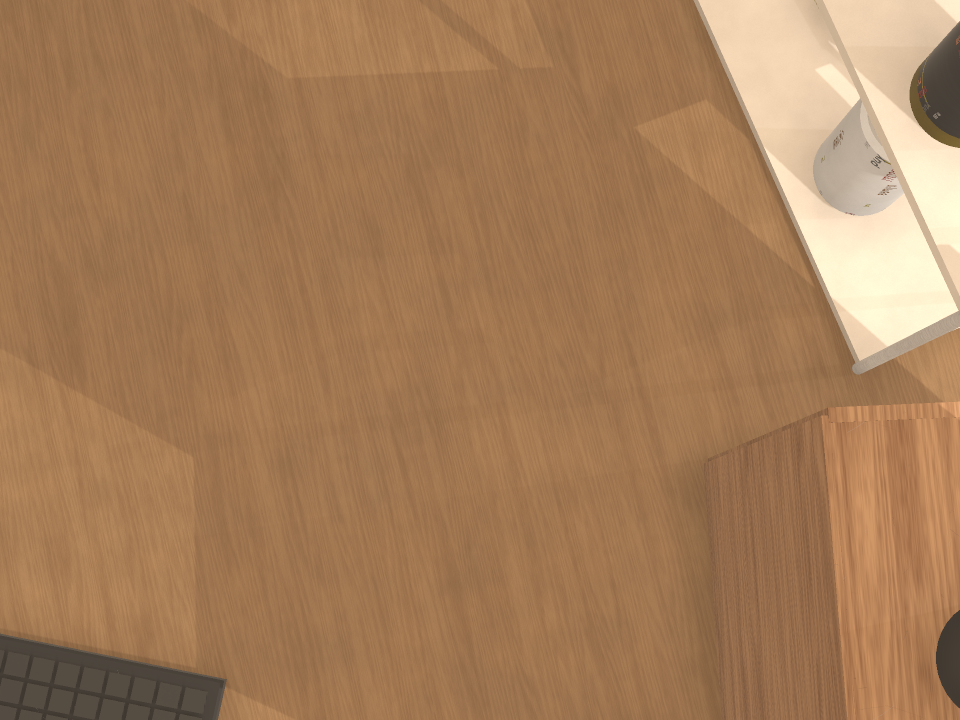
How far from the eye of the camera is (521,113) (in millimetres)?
1025

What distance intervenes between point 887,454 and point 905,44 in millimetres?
292

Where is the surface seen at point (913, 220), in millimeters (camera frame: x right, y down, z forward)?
(336, -108, 1002)

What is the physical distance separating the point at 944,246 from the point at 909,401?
241 millimetres

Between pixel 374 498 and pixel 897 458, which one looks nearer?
pixel 897 458

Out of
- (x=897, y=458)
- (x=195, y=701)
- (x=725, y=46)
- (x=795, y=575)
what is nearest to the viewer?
(x=897, y=458)

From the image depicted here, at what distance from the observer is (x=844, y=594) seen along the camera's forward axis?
63.4 centimetres

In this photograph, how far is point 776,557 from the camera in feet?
2.488

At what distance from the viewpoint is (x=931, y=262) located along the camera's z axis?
997 mm

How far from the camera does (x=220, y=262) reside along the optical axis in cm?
100.7

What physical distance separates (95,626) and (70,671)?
0.038 m

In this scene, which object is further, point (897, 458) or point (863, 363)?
point (863, 363)

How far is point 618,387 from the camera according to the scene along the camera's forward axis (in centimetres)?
99.3

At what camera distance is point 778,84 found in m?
1.019

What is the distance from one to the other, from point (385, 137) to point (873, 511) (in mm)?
531

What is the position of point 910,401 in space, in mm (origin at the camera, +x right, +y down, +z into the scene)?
(331, 32, 992)

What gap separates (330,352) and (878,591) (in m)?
0.492

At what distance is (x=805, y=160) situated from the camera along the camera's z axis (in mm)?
1009

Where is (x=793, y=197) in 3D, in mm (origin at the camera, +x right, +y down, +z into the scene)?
(244, -126, 1005)

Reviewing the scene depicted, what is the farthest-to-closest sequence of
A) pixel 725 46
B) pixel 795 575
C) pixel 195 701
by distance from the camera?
pixel 725 46 > pixel 195 701 > pixel 795 575

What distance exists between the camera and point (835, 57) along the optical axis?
1.022 meters

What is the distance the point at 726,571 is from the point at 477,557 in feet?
0.611
